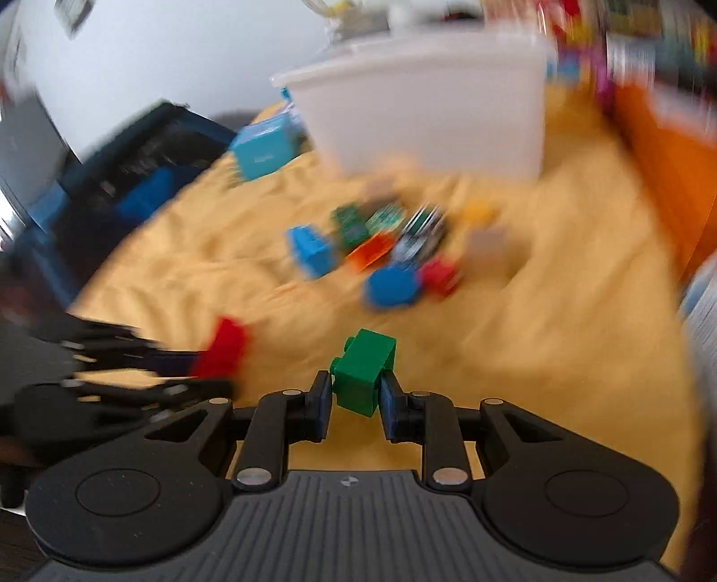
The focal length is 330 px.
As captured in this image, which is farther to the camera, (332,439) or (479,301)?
(479,301)

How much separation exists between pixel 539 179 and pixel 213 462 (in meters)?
0.332

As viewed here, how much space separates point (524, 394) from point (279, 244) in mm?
248

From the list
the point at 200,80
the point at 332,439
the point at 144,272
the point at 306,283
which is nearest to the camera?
the point at 332,439

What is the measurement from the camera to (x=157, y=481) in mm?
49

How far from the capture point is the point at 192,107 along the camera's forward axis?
3.207 feet

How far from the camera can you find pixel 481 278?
0.712ft

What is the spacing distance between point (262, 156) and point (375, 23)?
1.417 ft

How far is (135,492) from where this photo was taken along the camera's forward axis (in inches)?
1.73

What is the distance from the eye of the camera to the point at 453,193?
29.5 cm

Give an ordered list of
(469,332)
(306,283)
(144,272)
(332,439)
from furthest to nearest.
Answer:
1. (144,272)
2. (306,283)
3. (469,332)
4. (332,439)

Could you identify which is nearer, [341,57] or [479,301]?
[479,301]

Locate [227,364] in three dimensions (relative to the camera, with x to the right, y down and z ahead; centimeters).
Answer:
(-8.9, 4.4, 22.0)

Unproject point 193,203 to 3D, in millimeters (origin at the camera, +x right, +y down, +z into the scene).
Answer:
(-229, -139, 423)

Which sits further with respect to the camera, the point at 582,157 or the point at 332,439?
the point at 582,157

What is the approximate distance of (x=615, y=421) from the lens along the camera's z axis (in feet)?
0.418

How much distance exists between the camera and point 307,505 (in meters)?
0.049

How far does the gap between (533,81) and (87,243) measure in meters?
0.763

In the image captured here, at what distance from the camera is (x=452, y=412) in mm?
85

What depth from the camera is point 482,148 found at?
264 millimetres

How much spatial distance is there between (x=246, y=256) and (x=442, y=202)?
0.626 ft

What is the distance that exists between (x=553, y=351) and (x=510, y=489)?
0.144 meters

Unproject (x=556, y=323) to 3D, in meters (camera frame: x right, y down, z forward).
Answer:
(0.123, 0.013, 0.177)
